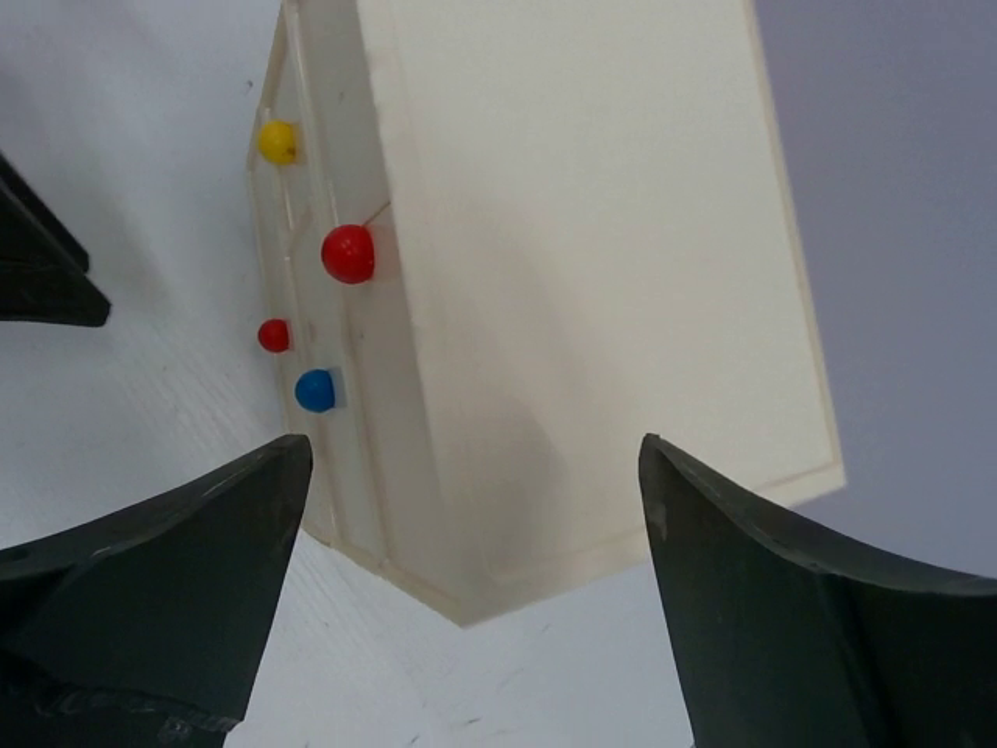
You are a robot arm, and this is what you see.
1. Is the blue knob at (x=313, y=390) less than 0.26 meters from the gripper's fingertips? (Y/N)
Y.
